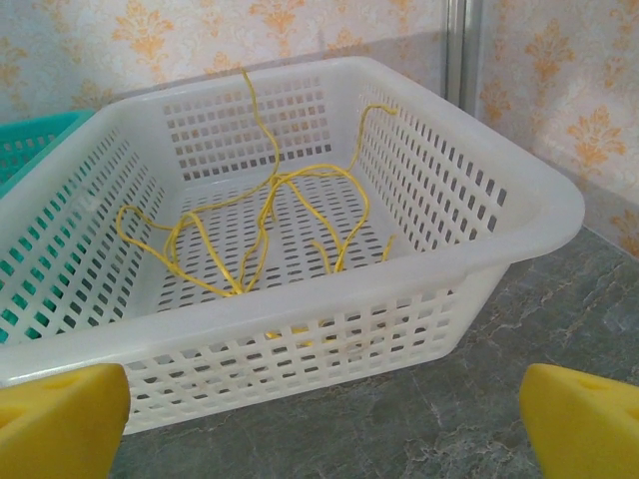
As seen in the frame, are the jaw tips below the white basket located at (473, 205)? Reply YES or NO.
YES
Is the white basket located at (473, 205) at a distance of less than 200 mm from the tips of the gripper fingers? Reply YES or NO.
YES
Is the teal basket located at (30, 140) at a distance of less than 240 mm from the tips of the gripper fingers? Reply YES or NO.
NO
